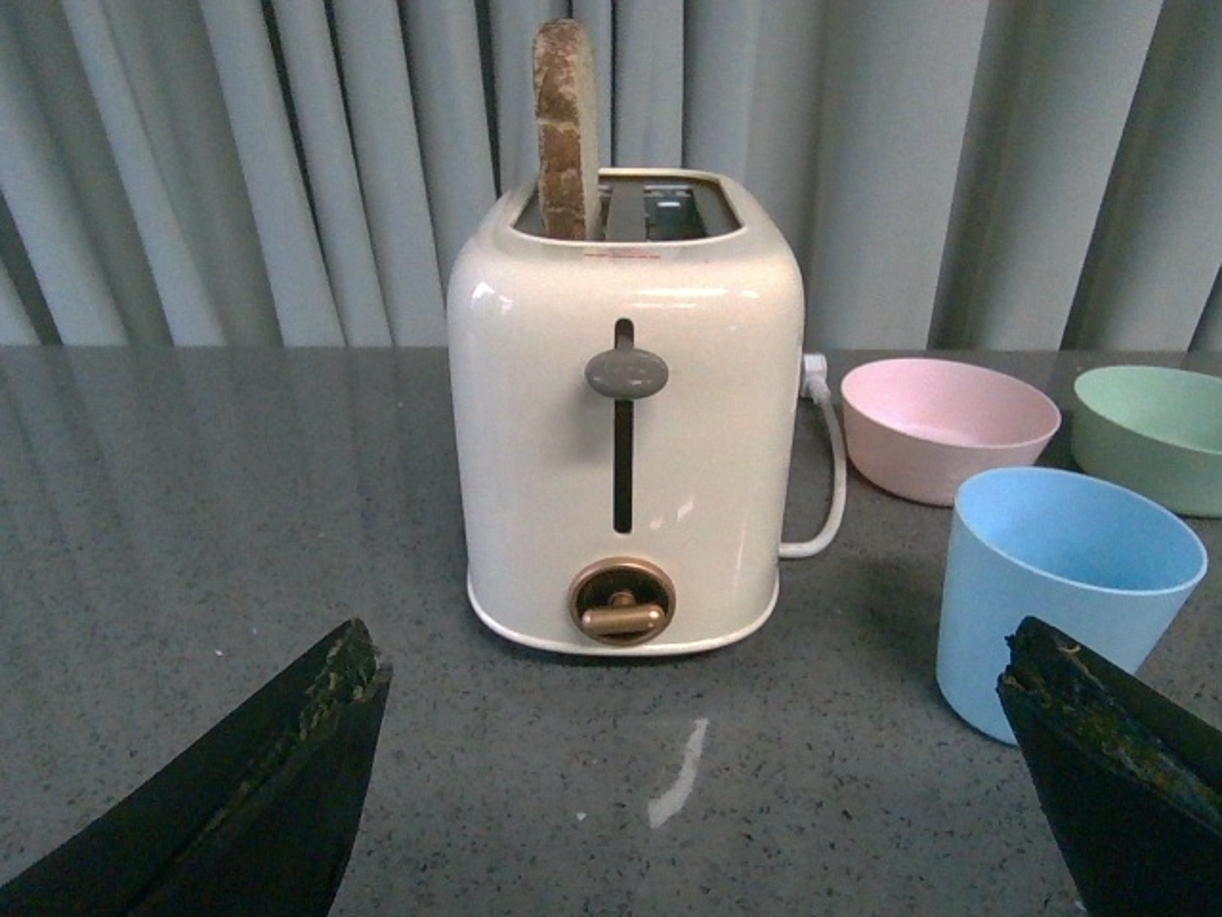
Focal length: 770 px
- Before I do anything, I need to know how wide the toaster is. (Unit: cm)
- about 11.7 centimeters
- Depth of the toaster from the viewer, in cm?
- about 22.2 centimeters
